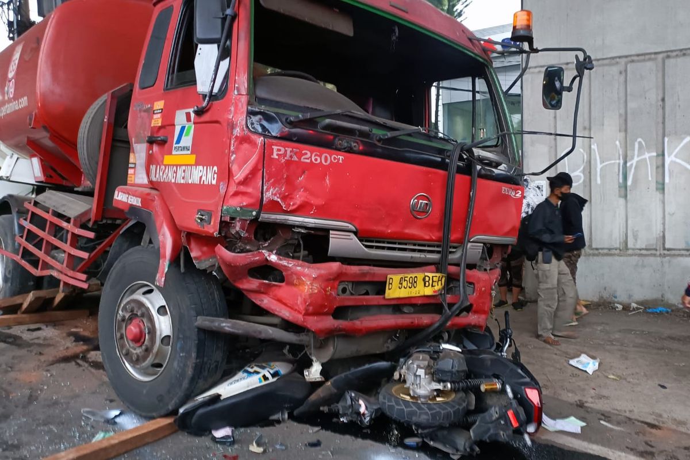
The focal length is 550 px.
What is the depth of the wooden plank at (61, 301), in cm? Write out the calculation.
Edge pixels: (51, 308), (75, 293)
True size ≈ 27.6 cm
Size in pixels = √((75 - 51)² + (308 - 293)²) = 28 px
Distance from the camera = focal length · true size / size in pixels = 550 · 27.6 / 28 = 542.1 cm
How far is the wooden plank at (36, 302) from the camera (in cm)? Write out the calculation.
Edge pixels: (20, 313), (56, 288)
True size ≈ 42.2 cm
Size in pixels = √((56 - 20)² + (313 - 288)²) = 44 px
Distance from the camera = focal length · true size / size in pixels = 550 · 42.2 / 44 = 527.5 cm
